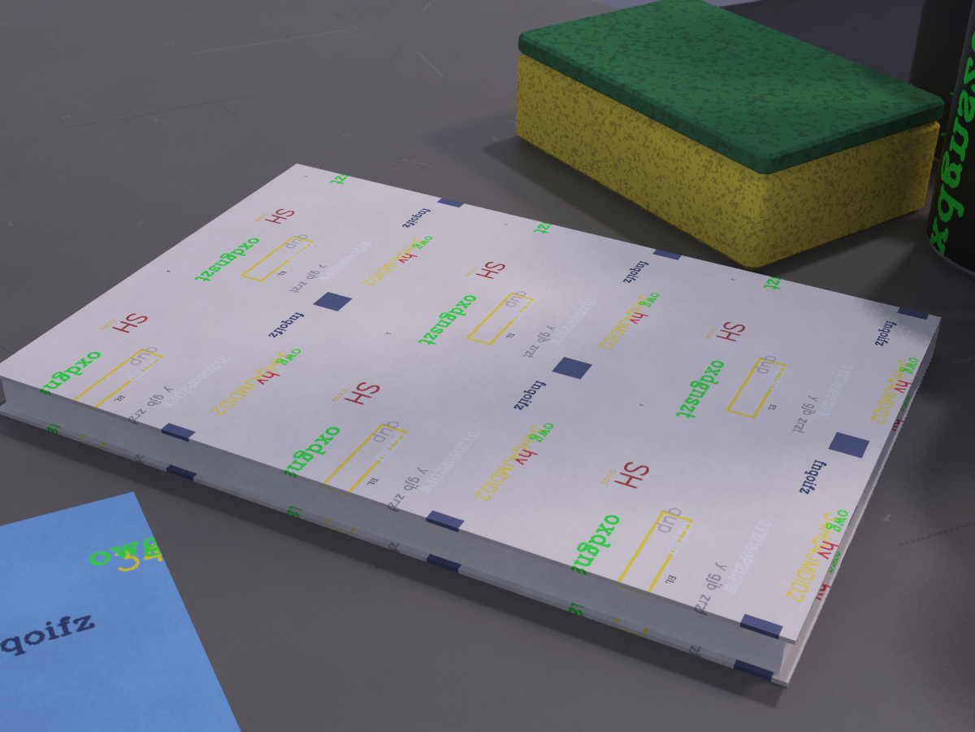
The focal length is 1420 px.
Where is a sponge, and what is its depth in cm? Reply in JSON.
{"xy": [727, 126], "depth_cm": 38.0}
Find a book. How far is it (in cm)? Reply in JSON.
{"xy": [504, 403], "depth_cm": 30.9}
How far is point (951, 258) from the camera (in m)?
0.381
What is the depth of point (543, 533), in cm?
27.2
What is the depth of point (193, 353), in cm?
32.4
